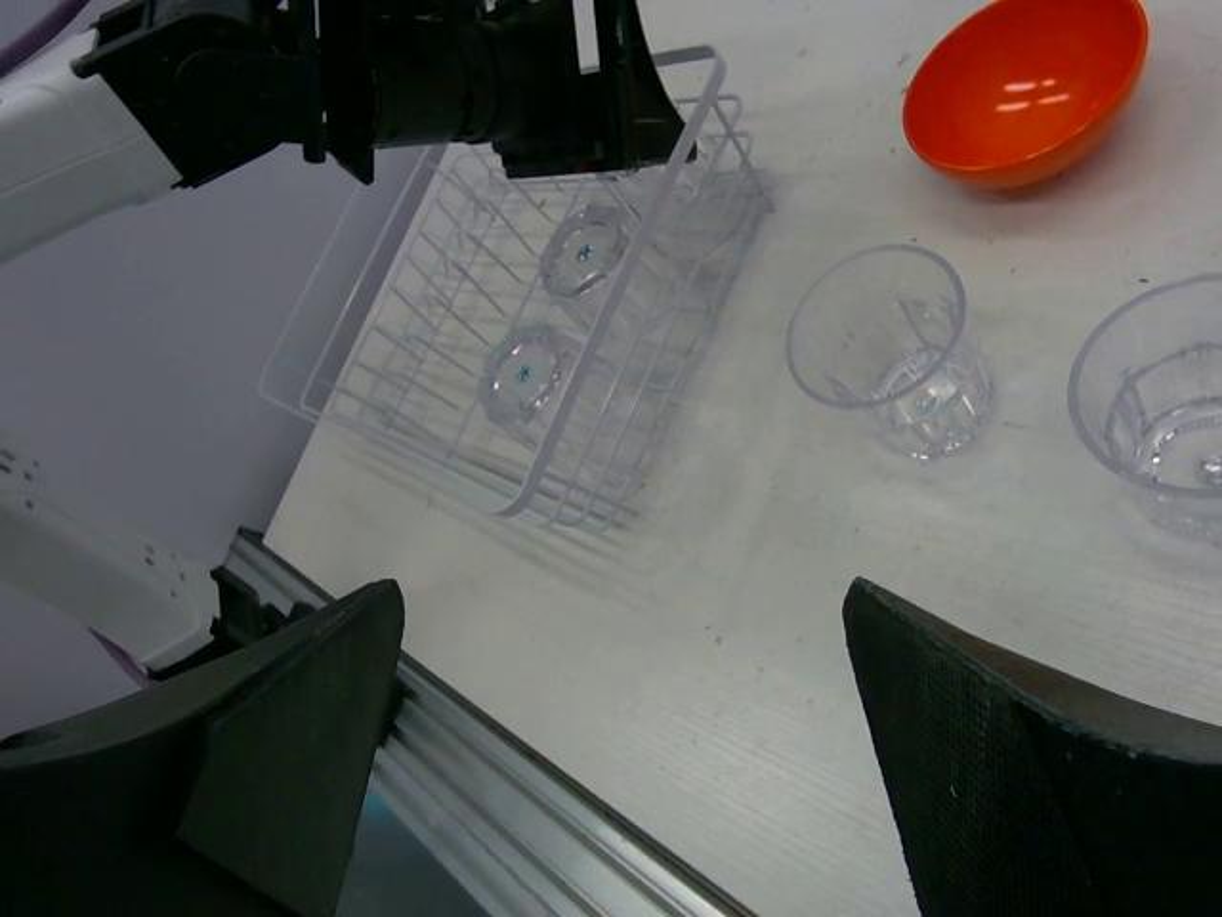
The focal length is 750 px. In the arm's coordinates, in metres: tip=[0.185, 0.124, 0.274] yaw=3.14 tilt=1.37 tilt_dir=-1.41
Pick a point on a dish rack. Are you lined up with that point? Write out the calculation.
Dish rack: at (613, 383)
Spot straight below the gripper: (985, 703)
Offset right in the image ~ -0.193 m
Offset up in the image ~ 0.228 m
Image right, in the arm's axes = (cos(yaw), sin(yaw)) = (cos(3.14), sin(3.14)) = (-1.000, 0.002)
Image up, in the arm's axes = (-sin(yaw), cos(yaw)) = (-0.002, -1.000)
Move = offset right * image right + offset up * image up = -0.193 * (-1.000, 0.002) + 0.228 * (-0.002, -1.000) = (0.193, -0.228) m
New position = tip + move = (0.185, 0.124) + (0.193, -0.228) = (0.378, -0.104) m
Distance to move = sqrt(0.193**2 + (-0.228)**2) = 0.299 m
Lined up (within 0.02 m)? 0.299 >= 0.02, so no
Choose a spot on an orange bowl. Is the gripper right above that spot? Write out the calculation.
Orange bowl: at (1028, 85)
Spot straight below the gripper: (985, 703)
Offset right in the image ~ 0.091 m
Offset up in the image ~ 0.312 m
Image right, in the arm's axes = (cos(yaw), sin(yaw)) = (cos(3.14), sin(3.14)) = (-1.000, 0.002)
Image up, in the arm's axes = (-sin(yaw), cos(yaw)) = (-0.002, -1.000)
Move = offset right * image right + offset up * image up = 0.091 * (-1.000, 0.002) + 0.312 * (-0.002, -1.000) = (-0.092, -0.312) m
New position = tip + move = (0.185, 0.124) + (-0.092, -0.312) = (0.093, -0.188) m
Distance to move = sqrt((-0.092)**2 + (-0.312)**2) = 0.325 m
Lined up (within 0.02 m)? 0.325 >= 0.02, so no
